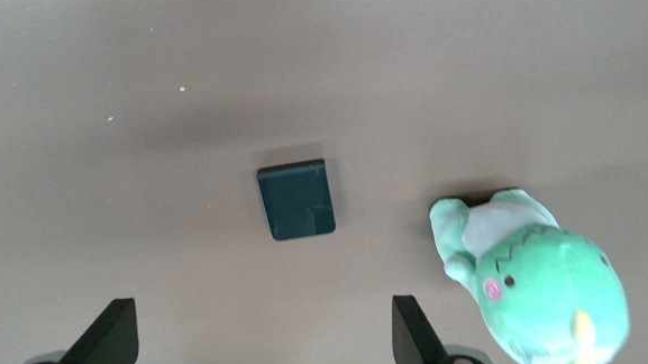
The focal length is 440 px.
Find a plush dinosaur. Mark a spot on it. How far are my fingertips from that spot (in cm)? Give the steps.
Where the fingertips would meet: at (264, 304), depth ≈ 16.4 cm
Plush dinosaur: at (546, 288), depth ≈ 30.7 cm
Ahead = object depth - fingertip depth = 30.7 - 16.4 = 14.3 cm
Right of the fingertips ≈ 19.1 cm
Down from the fingertips ≈ 4.1 cm
Total distance = √(ahead² + right² + down²) = √(14.3² + 19.1² + 4.1²) = 24.2 cm
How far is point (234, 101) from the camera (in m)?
0.43
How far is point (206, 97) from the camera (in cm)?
43.1
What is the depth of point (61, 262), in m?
0.52
